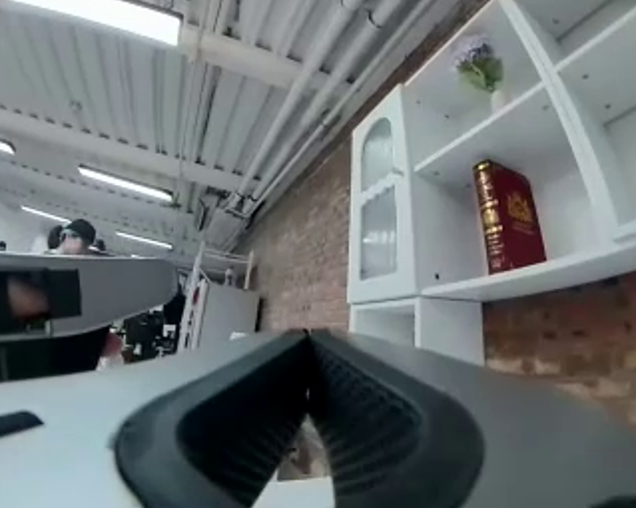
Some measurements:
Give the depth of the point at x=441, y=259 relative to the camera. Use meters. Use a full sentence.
Seen from the camera, the point at x=441, y=259 lies at a depth of 0.73 metres.
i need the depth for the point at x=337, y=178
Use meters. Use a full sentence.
Relative to the camera, the point at x=337, y=178 sits at a depth of 1.95 metres.
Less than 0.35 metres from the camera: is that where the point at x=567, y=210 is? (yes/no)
no
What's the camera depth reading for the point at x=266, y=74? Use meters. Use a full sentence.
The depth of the point at x=266, y=74 is 1.76 metres.
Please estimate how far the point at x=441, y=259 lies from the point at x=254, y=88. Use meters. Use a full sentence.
The actual distance between the point at x=441, y=259 and the point at x=254, y=88 is close to 2.12 metres.
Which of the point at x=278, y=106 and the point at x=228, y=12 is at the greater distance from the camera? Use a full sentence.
Out of the point at x=278, y=106 and the point at x=228, y=12, the one further from the camera is the point at x=278, y=106.
